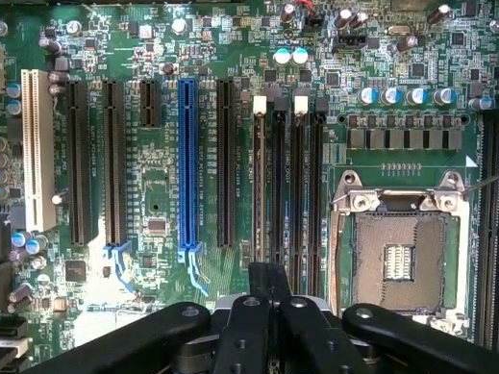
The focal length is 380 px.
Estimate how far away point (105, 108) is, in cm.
20.3
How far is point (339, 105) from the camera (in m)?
0.205
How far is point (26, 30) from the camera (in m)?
0.208
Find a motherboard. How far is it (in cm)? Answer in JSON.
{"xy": [192, 143], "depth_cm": 20.1}
